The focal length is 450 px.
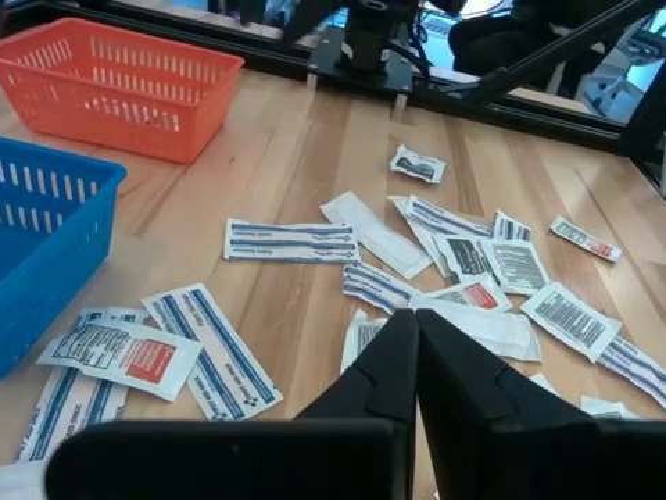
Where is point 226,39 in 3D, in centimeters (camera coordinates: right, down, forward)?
(-13.1, -26.3, 57.7)

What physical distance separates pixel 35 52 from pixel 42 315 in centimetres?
26.2

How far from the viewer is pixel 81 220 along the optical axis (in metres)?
0.222

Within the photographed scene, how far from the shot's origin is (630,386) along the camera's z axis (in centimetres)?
25.7

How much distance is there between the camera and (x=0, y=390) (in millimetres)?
209

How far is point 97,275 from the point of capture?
0.881ft

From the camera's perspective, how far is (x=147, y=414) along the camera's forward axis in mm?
209

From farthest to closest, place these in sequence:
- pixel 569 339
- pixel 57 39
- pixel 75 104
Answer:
1. pixel 57 39
2. pixel 75 104
3. pixel 569 339

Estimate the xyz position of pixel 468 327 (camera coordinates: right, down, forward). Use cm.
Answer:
(8.5, 4.8, 27.6)

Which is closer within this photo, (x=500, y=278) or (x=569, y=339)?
(x=569, y=339)

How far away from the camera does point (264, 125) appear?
44.4 centimetres

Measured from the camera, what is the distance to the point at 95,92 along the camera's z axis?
13.10 inches

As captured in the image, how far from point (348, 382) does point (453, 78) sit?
62.0 cm

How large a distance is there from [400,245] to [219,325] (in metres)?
0.142

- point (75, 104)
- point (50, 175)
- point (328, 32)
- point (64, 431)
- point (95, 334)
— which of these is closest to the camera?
point (64, 431)

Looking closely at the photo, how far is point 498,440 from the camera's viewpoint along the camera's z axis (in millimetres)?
53

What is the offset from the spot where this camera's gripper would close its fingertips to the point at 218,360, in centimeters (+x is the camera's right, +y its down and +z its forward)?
(-7.9, 3.6, 12.8)

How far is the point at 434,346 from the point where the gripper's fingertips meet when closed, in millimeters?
25

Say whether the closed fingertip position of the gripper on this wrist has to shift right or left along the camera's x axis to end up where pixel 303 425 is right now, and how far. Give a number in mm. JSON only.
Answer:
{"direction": "left", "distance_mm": 23}

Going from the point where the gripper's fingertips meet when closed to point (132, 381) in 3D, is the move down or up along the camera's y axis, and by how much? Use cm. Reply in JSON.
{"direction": "down", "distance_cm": 4.0}

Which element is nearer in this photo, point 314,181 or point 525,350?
point 525,350

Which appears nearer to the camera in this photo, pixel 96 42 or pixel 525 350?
pixel 525 350

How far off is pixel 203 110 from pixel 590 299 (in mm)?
322

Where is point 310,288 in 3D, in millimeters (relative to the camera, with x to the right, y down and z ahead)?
(-14, 24, 285)

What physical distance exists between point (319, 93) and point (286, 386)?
15.44 inches

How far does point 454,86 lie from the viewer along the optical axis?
0.555m

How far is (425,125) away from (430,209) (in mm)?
180
